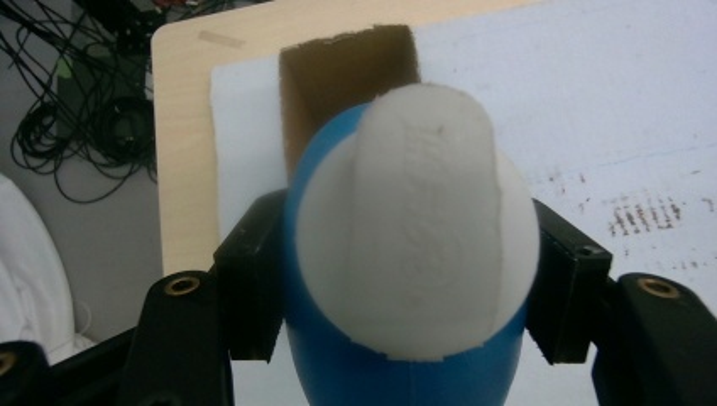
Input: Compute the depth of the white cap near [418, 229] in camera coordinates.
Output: The depth is 6.2 cm.
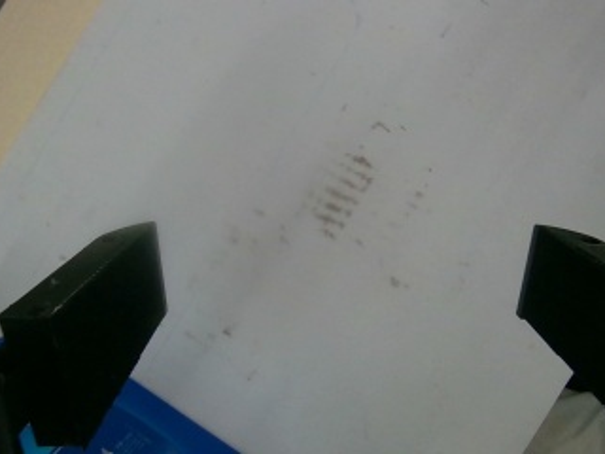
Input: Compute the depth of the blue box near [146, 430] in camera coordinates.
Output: The depth is 30.1 cm.
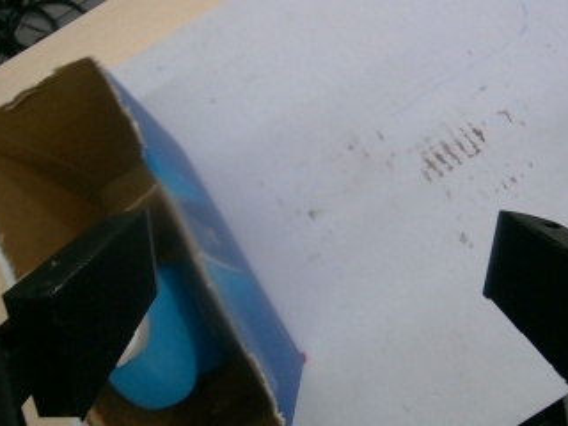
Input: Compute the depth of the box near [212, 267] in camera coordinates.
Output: The depth is 22.2 cm.
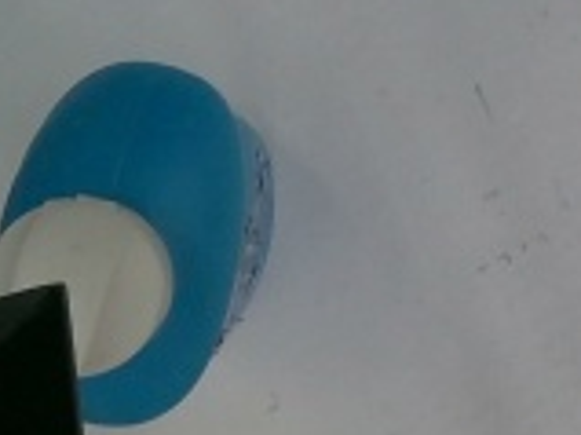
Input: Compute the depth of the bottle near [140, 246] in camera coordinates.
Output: The depth is 15.0 cm.
